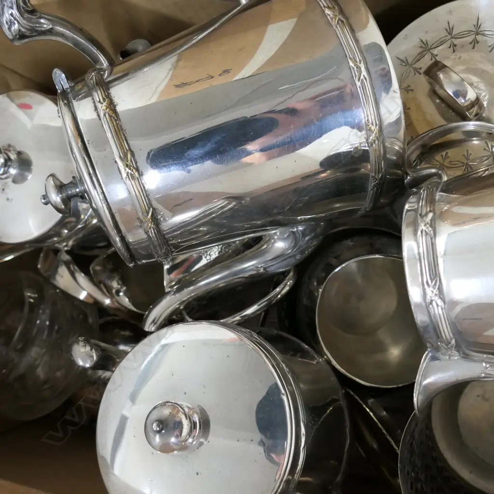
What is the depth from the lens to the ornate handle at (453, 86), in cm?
45.0
